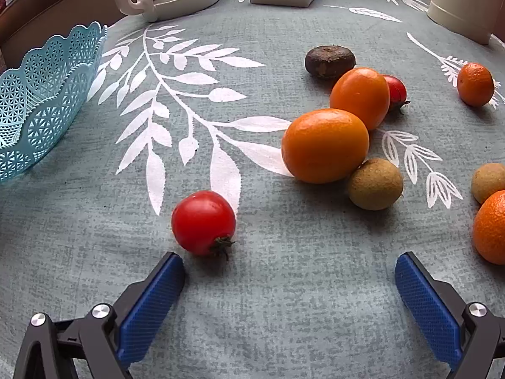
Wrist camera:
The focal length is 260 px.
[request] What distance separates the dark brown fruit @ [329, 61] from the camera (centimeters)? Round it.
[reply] 18 centimeters.
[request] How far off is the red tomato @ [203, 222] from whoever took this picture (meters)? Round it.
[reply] 0.10 meters.
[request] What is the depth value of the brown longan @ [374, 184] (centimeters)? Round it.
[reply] 12 centimeters.
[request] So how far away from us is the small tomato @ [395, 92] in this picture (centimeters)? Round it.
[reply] 16 centimeters.
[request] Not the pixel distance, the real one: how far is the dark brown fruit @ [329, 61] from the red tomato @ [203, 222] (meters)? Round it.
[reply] 0.15 meters.
